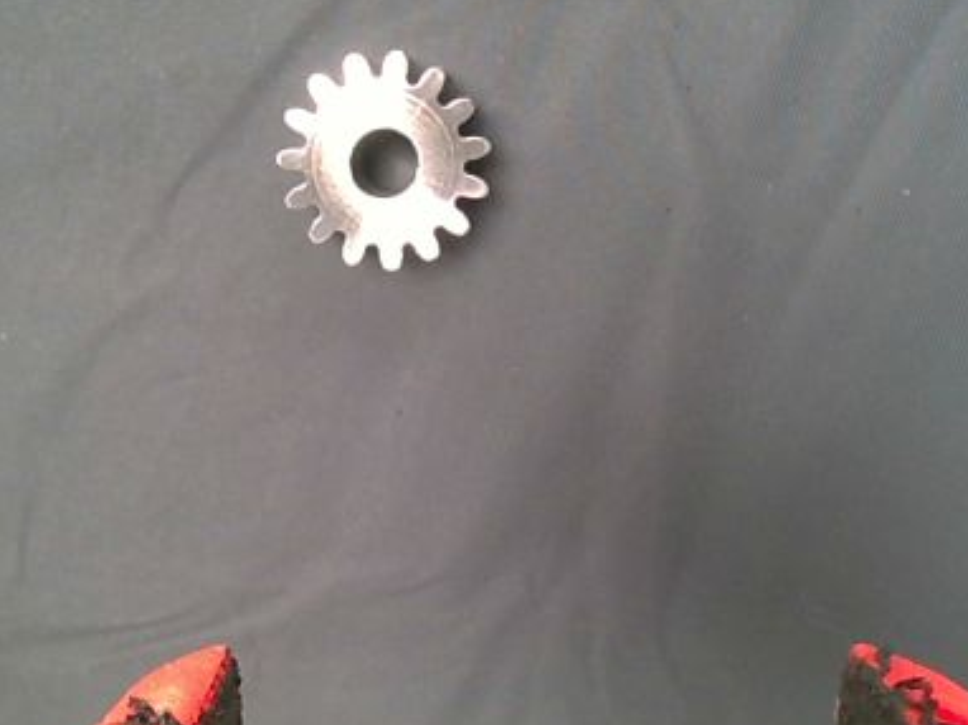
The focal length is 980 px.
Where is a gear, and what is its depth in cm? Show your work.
Pixel: (368, 107)
Opposite edges: (310, 82), (447, 232)
Size in pixels = √((447 − 310)² + (232 − 82)²) = 203 px
Actual size ≈ 4.9 cm
Depth = focal length × actual size ÷ size in pixels = 980 × 4.9 ÷ 203 = 23.7 cm
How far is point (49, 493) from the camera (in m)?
0.285
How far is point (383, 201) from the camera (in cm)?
24.7
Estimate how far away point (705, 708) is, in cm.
29.9
